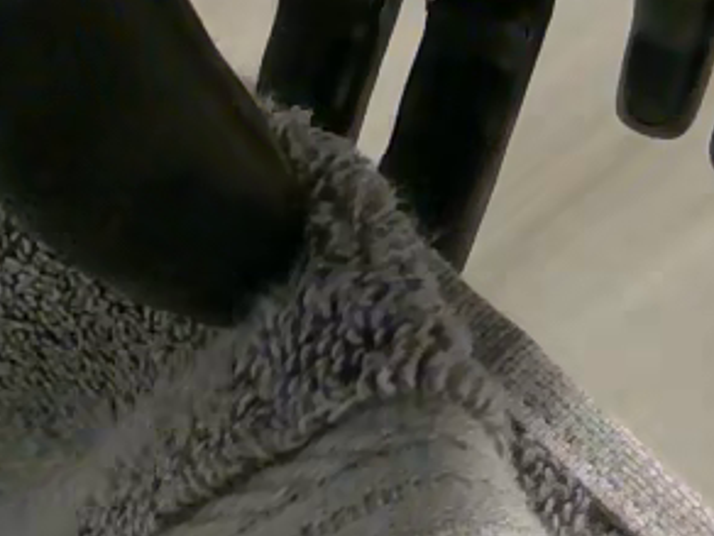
The estimated depth of point [597, 373] from the camera is 56.2 cm.
The estimated depth of point [536, 275] from the camera is 59.1 cm.
The estimated depth of point [658, 194] from the camera is 57.9 cm.
The estimated depth of point [580, 228] from the camera is 58.9 cm.
The estimated depth of point [702, 449] from the camera is 52.9 cm.
The estimated depth of point [573, 35] from the camera is 62.4 cm.
From where the picture was taken, point [568, 307] is about 57.9 cm away.
